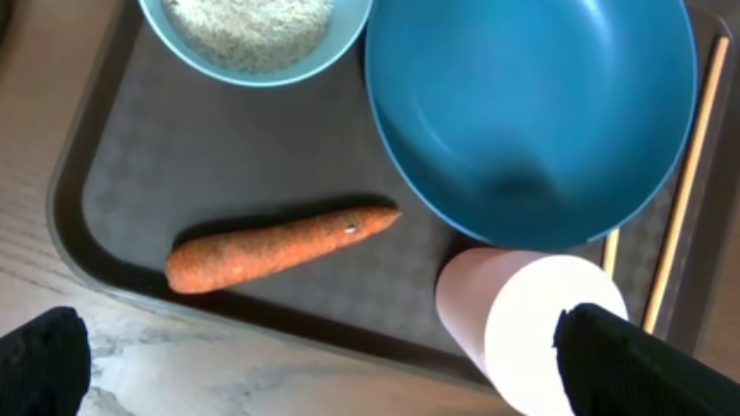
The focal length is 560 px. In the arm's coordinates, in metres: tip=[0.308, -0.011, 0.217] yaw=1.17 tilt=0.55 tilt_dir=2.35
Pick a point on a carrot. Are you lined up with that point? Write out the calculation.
Carrot: pixel (218, 261)
Spot straight below the gripper: (227, 217)
Gap right in the picture ≈ -0.006 m
Gap up in the picture ≈ -0.020 m
Picture right, in the arm's axes = (cos(yaw), sin(yaw)) = (cos(1.17), sin(1.17)) = (0.390, 0.921)
Picture up, in the arm's axes = (-sin(yaw), cos(yaw)) = (-0.921, 0.390)
Move = gap right × picture right + gap up × picture up = -0.006 × (0.390, 0.921) + (-0.020) × (-0.921, 0.390) = (0.016, -0.013) m
Target = tip + move = (0.308, -0.011) + (0.016, -0.013) = (0.324, -0.024) m
Distance to move = √(0.016² + (-0.013)²) = 0.021 m
Lined up (within 0.02 m)? 0.021 ≥ 0.02, so no
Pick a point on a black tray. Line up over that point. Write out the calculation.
Black tray: pixel (199, 153)
Spot straight below the gripper: (227, 217)
Gap right in the picture ≈ -0.015 m
Gap up in the picture ≈ 0.036 m
Picture right, in the arm's axes = (cos(yaw), sin(yaw)) = (cos(1.17), sin(1.17)) = (0.390, 0.921)
Picture up, in the arm's axes = (-sin(yaw), cos(yaw)) = (-0.921, 0.390)
Move = gap right × picture right + gap up × picture up = -0.015 × (0.390, 0.921) + 0.036 × (-0.921, 0.390) = (-0.039, 0.000) m
Target = tip + move = (0.308, -0.011) + (-0.039, 0.000) = (0.269, -0.011) m
Distance to move = √((-0.039)² + 0.000²) = 0.039 m
Lined up to begin with (within 0.02 m)? 0.039 ≥ 0.02, so no
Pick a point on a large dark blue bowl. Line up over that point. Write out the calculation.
Large dark blue bowl: pixel (530, 47)
Spot straight below the gripper: (227, 217)
Gap right in the picture ≈ 0.187 m
Gap up in the picture ≈ 0.104 m
Picture right, in the arm's axes = (cos(yaw), sin(yaw)) = (cos(1.17), sin(1.17)) = (0.390, 0.921)
Picture up, in the arm's axes = (-sin(yaw), cos(yaw)) = (-0.921, 0.390)
Move = gap right × picture right + gap up × picture up = 0.187 × (0.390, 0.921) + 0.104 × (-0.921, 0.390) = (-0.023, 0.213) m
Target = tip + move = (0.308, -0.011) + (-0.023, 0.213) = (0.285, 0.202) m
Distance to move = √((-0.023)² + 0.213²) = 0.214 m
Lined up to begin with (within 0.02 m)? 0.214 ≥ 0.02, so no
